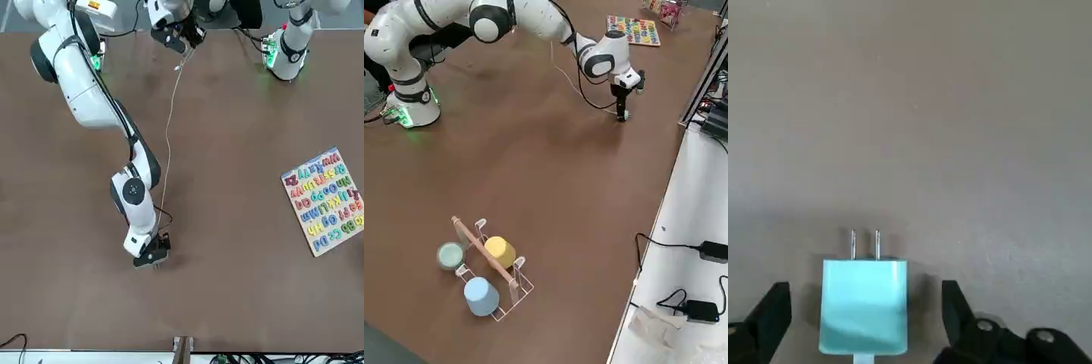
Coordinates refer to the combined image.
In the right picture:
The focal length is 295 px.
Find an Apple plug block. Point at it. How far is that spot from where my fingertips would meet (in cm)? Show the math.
Where the fingertips would meet: pixel (868, 285), depth ≈ 15.6 cm
Apple plug block: pixel (864, 310), depth ≈ 14.0 cm
Ahead = object depth − fingertip depth = 14.0 − 15.6 = -1.6 cm
Right of the fingertips ≈ -0.1 cm
Down from the fingertips ≈ 0.6 cm
Distance = √(ahead² + right² + down²) = √((-1.6)² + (-0.1)² + 0.6²) = 1.7 cm
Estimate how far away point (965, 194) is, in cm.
17.4
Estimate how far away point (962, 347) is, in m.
0.084
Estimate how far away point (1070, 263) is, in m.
0.165
